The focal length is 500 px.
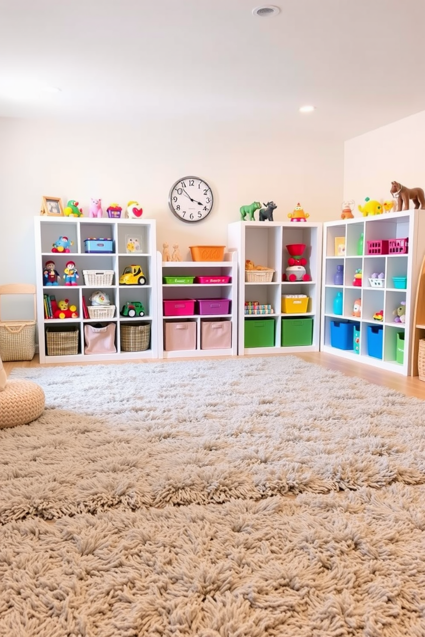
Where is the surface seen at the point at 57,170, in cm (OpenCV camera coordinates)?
(-143, -137, 465)

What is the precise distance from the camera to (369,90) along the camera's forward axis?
12.5 feet

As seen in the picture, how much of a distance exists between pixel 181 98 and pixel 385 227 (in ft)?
6.87

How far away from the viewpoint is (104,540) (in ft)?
4.96

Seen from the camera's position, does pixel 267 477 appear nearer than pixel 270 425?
Yes

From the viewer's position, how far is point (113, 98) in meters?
3.97

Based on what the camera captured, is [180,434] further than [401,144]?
No

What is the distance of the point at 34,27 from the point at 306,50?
1.60 meters

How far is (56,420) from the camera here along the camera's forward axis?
8.66ft

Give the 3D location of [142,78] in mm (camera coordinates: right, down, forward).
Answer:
(-493, -1698, 3564)

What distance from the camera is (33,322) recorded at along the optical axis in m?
4.45

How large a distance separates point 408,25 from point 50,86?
8.06ft

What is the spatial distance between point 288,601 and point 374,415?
1683mm

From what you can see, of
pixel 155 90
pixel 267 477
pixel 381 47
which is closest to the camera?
pixel 267 477

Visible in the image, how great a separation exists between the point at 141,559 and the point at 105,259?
147 inches

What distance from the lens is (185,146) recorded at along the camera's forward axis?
4.92m

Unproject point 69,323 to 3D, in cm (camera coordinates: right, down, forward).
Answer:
(-136, 5, 477)

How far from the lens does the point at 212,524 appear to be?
1618 mm

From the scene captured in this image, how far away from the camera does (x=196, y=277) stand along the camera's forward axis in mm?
4797

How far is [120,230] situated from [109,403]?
2.30 meters

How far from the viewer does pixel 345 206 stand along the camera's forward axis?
492 cm

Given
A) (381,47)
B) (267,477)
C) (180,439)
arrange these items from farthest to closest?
(381,47) > (180,439) > (267,477)

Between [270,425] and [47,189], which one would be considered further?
[47,189]
